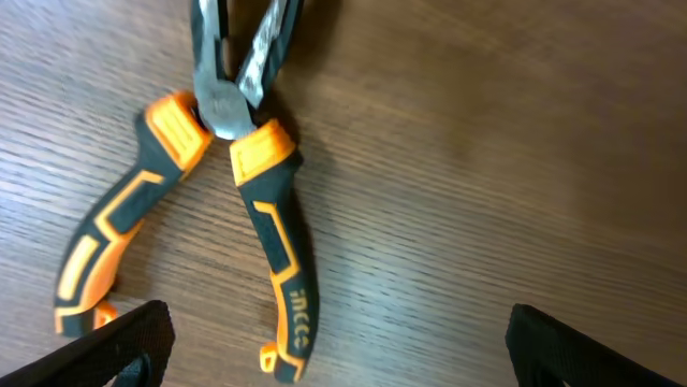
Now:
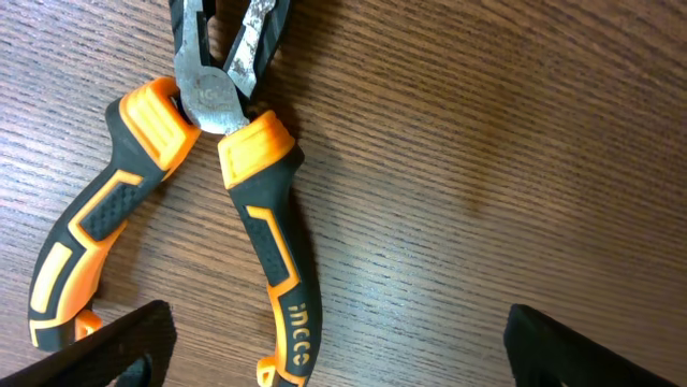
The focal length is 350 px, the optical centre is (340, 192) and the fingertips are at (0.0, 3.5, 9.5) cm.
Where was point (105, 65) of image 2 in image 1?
[131, 80]
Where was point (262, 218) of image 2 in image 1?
[267, 212]
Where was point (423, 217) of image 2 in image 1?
[409, 213]
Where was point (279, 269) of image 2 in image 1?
[281, 257]
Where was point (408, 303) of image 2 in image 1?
[397, 293]
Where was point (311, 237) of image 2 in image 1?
[309, 231]
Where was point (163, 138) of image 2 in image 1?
[183, 142]
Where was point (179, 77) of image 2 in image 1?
[198, 91]
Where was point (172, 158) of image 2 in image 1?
[189, 160]
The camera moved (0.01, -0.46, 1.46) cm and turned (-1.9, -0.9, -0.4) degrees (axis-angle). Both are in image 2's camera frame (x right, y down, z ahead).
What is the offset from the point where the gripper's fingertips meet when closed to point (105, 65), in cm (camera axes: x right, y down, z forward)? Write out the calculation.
Same point in image 1: (131, 80)
Lens distortion: small
With the camera's turn undone = (131, 80) rotated by (1.9, 0.9, 0.4) degrees = (137, 67)
Disparity in x = 137 - 105 = 32 px
Pixels from centre = 137 - 340 = -203 px
Depth = (focal length · move right - pixels from centre · move ahead) / disparity = (350 · 0.01 - (-203) · 1.46) / 32 = (3.5 - (-296.38)) / 32 = 299.88 / 32 = 9.4 cm
Right of the camera = (x - centre x) · depth / focal length = (105 - 340) · 9.4 / 350 = -6.3 cm
Down from the camera = (y - centre y) · depth / focal length = (65 - 192) · 9.4 / 350 = -3.4 cm
From the fingertips = (right, down, depth) - fingertips = (-6.3, -3.4, 9.4) - (0.0, 3.5, 9.5) = (-6.3, -6.9, -0.1) cm
Between the fingers? no
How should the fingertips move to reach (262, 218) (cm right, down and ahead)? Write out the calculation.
Same point in image 1: (267, 212)
Lens distortion: small
With the camera's turn undone = (267, 212) rotated by (1.9, 0.9, 0.4) degrees = (273, 200)
Disparity in y = 200 - 218 = -18 px
Pixels from centre = 200 - 192 = 8 px
Depth = (focal length · move down - pixels from centre · move ahead) / disparity = (350 · (-0.46) - 8 · 1.46) / (-18) = (-161 - 11.68) / (-18) = -172.68 / (-18) = 9.6 cm
Right of the camera = (x - centre x) · depth / focal length = (262 - 340) · 9.6 / 350 = -2.1 cm
Down from the camera = (y - centre y) · depth / focal length = (218 - 192) · 9.6 / 350 = 0.7 cm
From the fingertips = (right, down, depth) - fingertips = (-2.1, 0.7, 9.6) - (0.0, 3.5, 9.5) = (-2.1, -2.8, 0.1) cm
Between the fingers? no
